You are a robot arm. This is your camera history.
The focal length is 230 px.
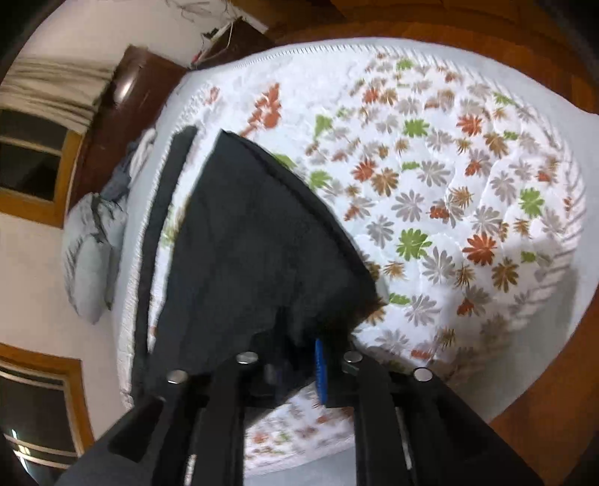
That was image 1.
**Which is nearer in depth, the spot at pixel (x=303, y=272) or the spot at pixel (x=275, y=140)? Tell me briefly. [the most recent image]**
The spot at pixel (x=303, y=272), it seems.

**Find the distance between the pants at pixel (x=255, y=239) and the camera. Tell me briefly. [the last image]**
I'd say 0.163 meters.

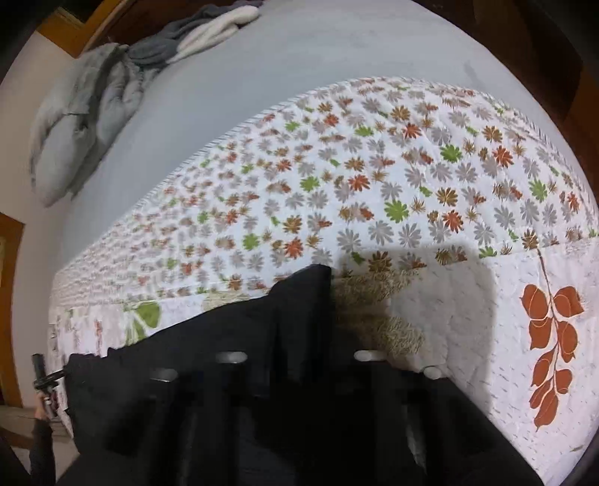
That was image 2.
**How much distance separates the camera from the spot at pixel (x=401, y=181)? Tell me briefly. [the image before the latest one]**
About 0.099 meters.

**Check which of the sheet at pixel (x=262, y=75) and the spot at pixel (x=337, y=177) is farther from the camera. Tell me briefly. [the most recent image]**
The sheet at pixel (x=262, y=75) is the farther one.

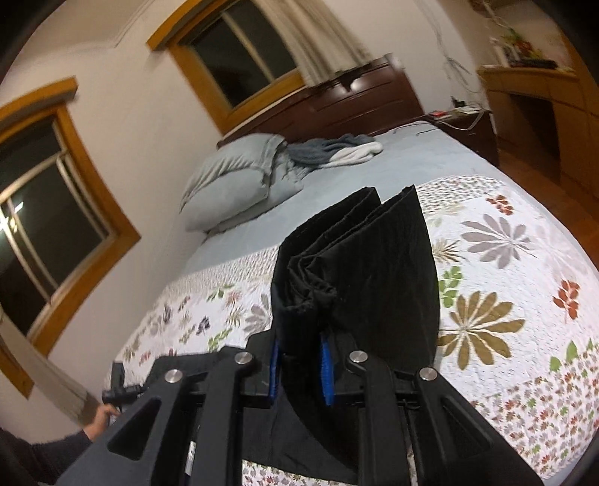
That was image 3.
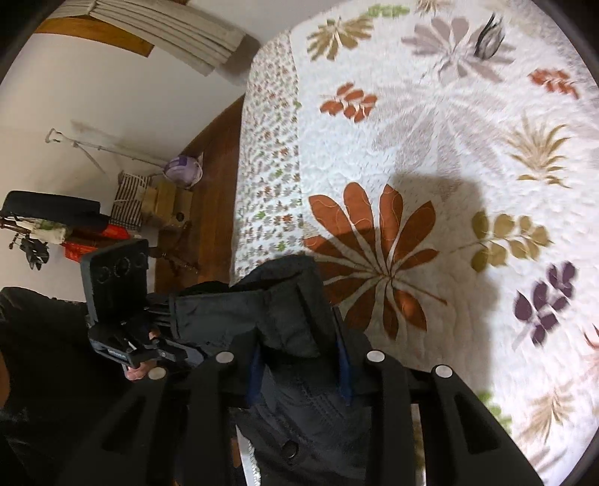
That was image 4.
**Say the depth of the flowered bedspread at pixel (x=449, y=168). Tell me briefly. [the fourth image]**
Approximately 0.175 meters.

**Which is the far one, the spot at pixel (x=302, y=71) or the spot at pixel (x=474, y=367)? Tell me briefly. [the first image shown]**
The spot at pixel (x=302, y=71).

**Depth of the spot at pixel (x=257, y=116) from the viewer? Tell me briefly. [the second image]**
It's 0.193 meters away.

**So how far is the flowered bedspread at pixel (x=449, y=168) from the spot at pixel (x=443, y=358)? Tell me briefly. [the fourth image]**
Just about 0.179 meters.

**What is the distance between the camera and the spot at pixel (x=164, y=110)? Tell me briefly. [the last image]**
Somewhere near 1.100 meters.

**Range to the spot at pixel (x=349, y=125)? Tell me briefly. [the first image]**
Somewhere near 0.128 meters.

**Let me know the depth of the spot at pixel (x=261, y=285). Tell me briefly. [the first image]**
0.151 meters or so.

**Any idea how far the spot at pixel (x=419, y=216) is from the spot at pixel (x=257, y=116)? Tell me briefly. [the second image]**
It comes to 0.178 meters.

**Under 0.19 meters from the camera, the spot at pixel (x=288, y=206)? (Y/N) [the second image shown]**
Y

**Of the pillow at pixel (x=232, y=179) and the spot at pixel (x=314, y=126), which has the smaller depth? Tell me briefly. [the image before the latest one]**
The nearer one is the pillow at pixel (x=232, y=179).

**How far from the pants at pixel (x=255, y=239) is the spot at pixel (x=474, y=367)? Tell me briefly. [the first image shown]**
About 0.154 meters, straight-line.

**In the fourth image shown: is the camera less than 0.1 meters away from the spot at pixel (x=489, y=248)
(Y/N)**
N

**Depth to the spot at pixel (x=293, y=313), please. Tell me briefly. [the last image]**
It's about 0.105 meters away.

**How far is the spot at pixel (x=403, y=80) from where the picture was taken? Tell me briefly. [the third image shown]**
I'd say 1.249 meters.

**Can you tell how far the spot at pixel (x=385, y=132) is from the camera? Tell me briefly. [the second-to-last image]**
The camera is 1.451 meters from the spot at pixel (x=385, y=132).

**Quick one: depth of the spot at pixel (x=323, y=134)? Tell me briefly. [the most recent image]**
Approximately 0.262 meters.

